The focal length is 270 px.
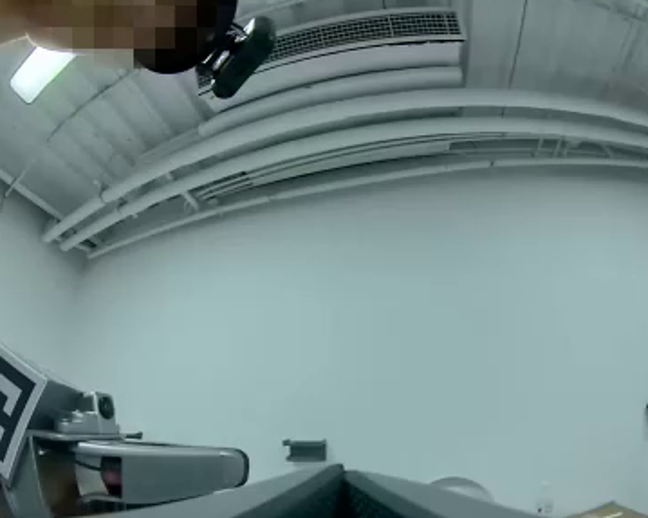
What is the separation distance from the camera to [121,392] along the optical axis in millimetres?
1400

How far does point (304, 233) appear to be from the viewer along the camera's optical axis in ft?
5.32

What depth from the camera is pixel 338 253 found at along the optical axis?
58.42 inches

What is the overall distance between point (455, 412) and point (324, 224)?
3.963ft

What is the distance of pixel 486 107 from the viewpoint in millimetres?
1283

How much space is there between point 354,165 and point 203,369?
1.50 metres

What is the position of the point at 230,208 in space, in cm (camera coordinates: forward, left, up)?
(180.8, 61.6, 34.6)

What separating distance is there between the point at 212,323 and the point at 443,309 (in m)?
1.23

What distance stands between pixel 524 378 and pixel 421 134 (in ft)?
4.26

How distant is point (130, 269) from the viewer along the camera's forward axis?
1948mm

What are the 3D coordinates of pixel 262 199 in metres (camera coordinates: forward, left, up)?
(1.760, 0.388, 0.384)

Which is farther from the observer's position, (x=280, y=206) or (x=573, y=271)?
(x=280, y=206)

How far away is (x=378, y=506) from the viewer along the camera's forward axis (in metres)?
0.06

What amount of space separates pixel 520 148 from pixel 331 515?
205.8cm

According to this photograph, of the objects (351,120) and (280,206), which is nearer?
(351,120)

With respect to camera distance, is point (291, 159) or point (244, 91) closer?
point (244, 91)

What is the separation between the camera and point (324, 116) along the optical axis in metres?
1.32

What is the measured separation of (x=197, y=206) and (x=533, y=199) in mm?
2124

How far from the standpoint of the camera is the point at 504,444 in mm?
779

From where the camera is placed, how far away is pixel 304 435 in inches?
40.08

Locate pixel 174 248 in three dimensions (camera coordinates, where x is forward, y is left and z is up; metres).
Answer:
(1.898, 1.083, 0.113)
